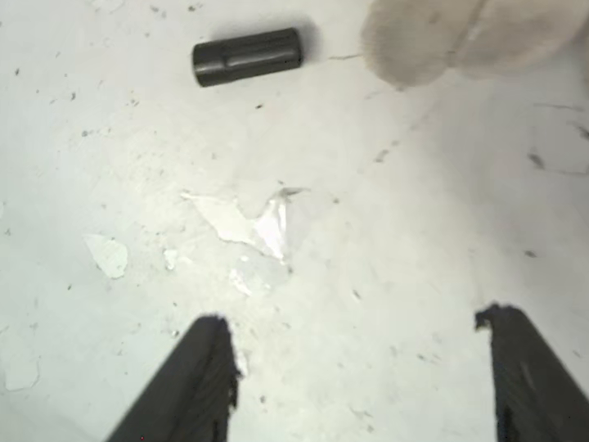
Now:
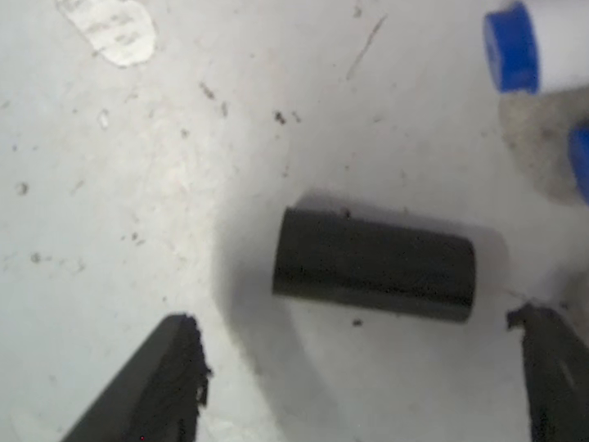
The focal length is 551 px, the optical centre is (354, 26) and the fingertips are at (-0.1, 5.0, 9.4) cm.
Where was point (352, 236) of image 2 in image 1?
[229, 46]
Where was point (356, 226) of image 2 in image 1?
[230, 41]
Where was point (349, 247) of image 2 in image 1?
[229, 46]
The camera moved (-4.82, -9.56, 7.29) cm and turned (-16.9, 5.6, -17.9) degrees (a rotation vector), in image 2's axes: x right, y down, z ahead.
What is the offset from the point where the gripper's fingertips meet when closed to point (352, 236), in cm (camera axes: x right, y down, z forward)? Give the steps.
In image 1: (229, 46)
Lens distortion: small
Without the rotation = (229, 46) rotated by (16.9, -5.6, 17.9) degrees = (191, -171)
Disparity in y = -171 - 236 = -407 px
Pixels from centre = -171 - 26 = -197 px
Depth = (focal length * move down - pixels from centre * move ahead) / disparity = (551 * (-9.56) - (-197) * 7.29) / (-407) = (-5267.56 - (-1436.13)) / (-407) = -3831.43 / (-407) = 9.4 cm
Right of the camera ~ 0.0 cm
Down from the camera ~ 3.4 cm
From the fingertips = (right, down, depth) - fingertips = (0.0, 3.4, 9.4) - (-0.1, 5.0, 9.4) = (0.1, -1.6, 0.0) cm
Would closing now pinch that exact spot? maybe
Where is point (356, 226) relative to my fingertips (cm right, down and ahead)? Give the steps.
In image 1: (230, 41)
Lens distortion: small
Without the rotation = (230, 41) rotated by (16.9, -5.6, 17.9) degrees = (193, -176)
Disparity in y = -176 - 226 = -402 px
Pixels from centre = -176 - 26 = -202 px
Depth = (focal length * move down - pixels from centre * move ahead) / disparity = (551 * (-9.56) - (-202) * 7.29) / (-402) = (-5267.56 - (-1472.58)) / (-402) = -3794.98 / (-402) = 9.4 cm
Right of the camera ~ 0.0 cm
Down from the camera ~ 3.2 cm
From the fingertips = (right, down, depth) - fingertips = (0.0, 3.2, 9.4) - (-0.1, 5.0, 9.4) = (0.1, -1.8, 0.0) cm
Would closing now pinch that exact spot? maybe
